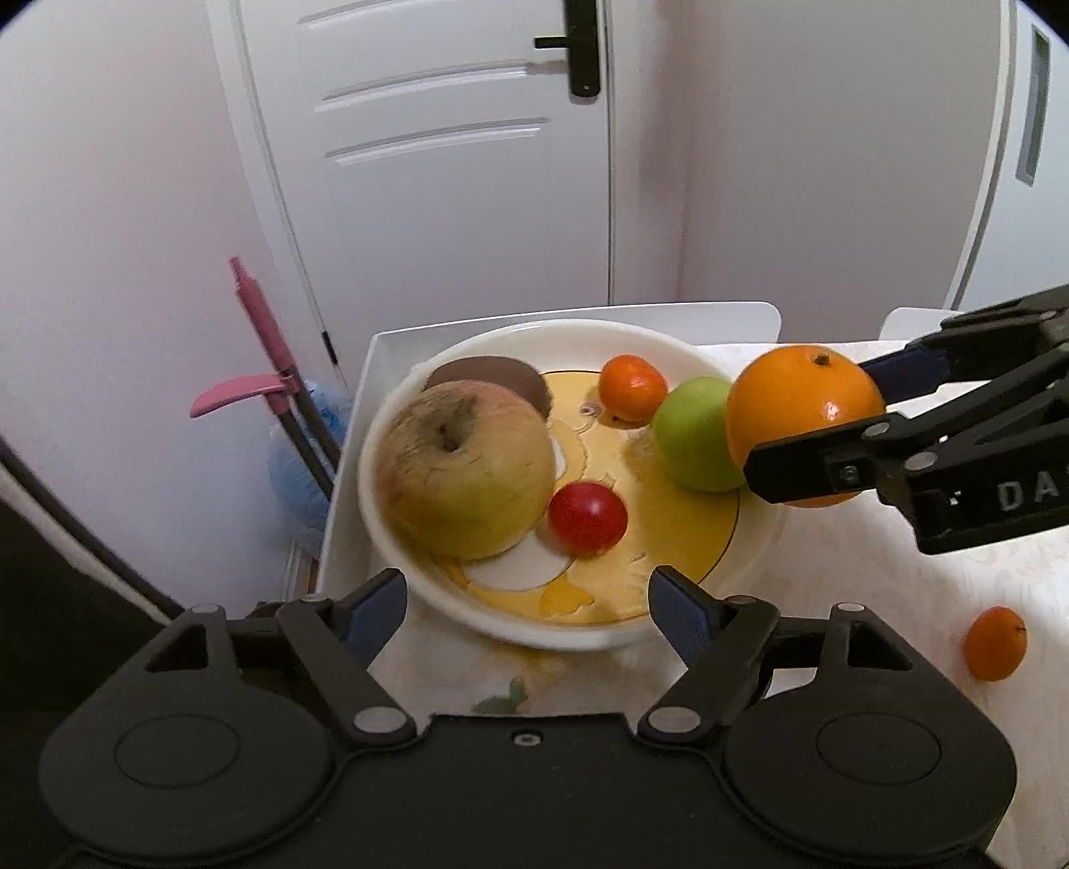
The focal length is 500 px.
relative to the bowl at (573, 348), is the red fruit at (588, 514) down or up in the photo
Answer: down
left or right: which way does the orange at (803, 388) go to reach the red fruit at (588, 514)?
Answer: left
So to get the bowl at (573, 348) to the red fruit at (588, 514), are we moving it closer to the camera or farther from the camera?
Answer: closer
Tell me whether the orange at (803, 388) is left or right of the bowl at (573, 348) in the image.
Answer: right
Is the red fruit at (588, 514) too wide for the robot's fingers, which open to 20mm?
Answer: yep
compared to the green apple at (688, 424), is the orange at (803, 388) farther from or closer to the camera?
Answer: closer
